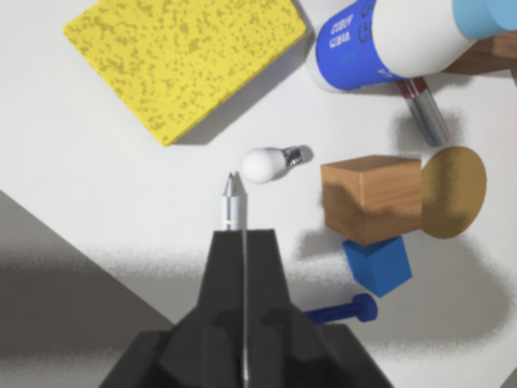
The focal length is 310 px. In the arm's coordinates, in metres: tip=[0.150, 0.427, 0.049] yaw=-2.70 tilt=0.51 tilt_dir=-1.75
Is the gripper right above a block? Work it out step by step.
Block: at (373, 197)
Going straight down, the gripper lands at: (198, 193)
Error right in the image ~ 0.102 m
Error up in the image ~ -0.004 m
Image right, in the arm's axes = (cos(yaw), sin(yaw)) = (cos(-2.70), sin(-2.70)) = (-0.904, -0.427)
Image up, in the arm's axes = (-sin(yaw), cos(yaw)) = (0.427, -0.904)
Move = error right * image right + error up * image up = 0.102 * (-0.904, -0.427) + (-0.004) * (0.427, -0.904) = (-0.094, -0.040) m
Goal = tip + move = (0.150, 0.427) + (-0.094, -0.040) = (0.056, 0.387) m
Distance to move = sqrt((-0.094)**2 + (-0.040)**2) = 0.102 m
Lined up (within 0.02 m)? 0.102 >= 0.02, so no
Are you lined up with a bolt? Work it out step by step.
Bolt: at (356, 308)
Going straight down, the gripper lands at: (198, 193)
Error right in the image ~ 0.120 m
Error up in the image ~ -0.106 m
Image right, in the arm's axes = (cos(yaw), sin(yaw)) = (cos(-2.70), sin(-2.70)) = (-0.904, -0.427)
Image up, in the arm's axes = (-sin(yaw), cos(yaw)) = (0.427, -0.904)
Move = error right * image right + error up * image up = 0.120 * (-0.904, -0.427) + (-0.106) * (0.427, -0.904) = (-0.154, 0.045) m
Goal = tip + move = (0.150, 0.427) + (-0.154, 0.045) = (-0.004, 0.472) m
Distance to move = sqrt((-0.154)**2 + 0.045**2) = 0.160 m
Lined up (within 0.02 m)? 0.160 >= 0.02, so no
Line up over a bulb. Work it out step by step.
Bulb: at (270, 163)
Going straight down, the gripper lands at: (198, 193)
Error right in the image ~ 0.043 m
Error up in the image ~ 0.019 m
Image right, in the arm's axes = (cos(yaw), sin(yaw)) = (cos(-2.70), sin(-2.70)) = (-0.904, -0.427)
Image up, in the arm's axes = (-sin(yaw), cos(yaw)) = (0.427, -0.904)
Move = error right * image right + error up * image up = 0.043 * (-0.904, -0.427) + 0.019 * (0.427, -0.904) = (-0.031, -0.036) m
Goal = tip + move = (0.150, 0.427) + (-0.031, -0.036) = (0.119, 0.391) m
Distance to move = sqrt((-0.031)**2 + (-0.036)**2) = 0.048 m
Lined up already (within 0.02 m)? 0.048 >= 0.02, so no
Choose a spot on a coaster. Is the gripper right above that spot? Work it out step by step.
Coaster: at (452, 191)
Going straight down, the gripper lands at: (198, 193)
Error right in the image ~ 0.230 m
Error up in the image ~ -0.020 m
Image right, in the arm's axes = (cos(yaw), sin(yaw)) = (cos(-2.70), sin(-2.70)) = (-0.904, -0.427)
Image up, in the arm's axes = (-sin(yaw), cos(yaw)) = (0.427, -0.904)
Move = error right * image right + error up * image up = 0.230 * (-0.904, -0.427) + (-0.020) * (0.427, -0.904) = (-0.216, -0.080) m
Goal = tip + move = (0.150, 0.427) + (-0.216, -0.080) = (-0.066, 0.347) m
Distance to move = sqrt((-0.216)**2 + (-0.080)**2) = 0.230 m
Lined up (within 0.02 m)? 0.230 >= 0.02, so no
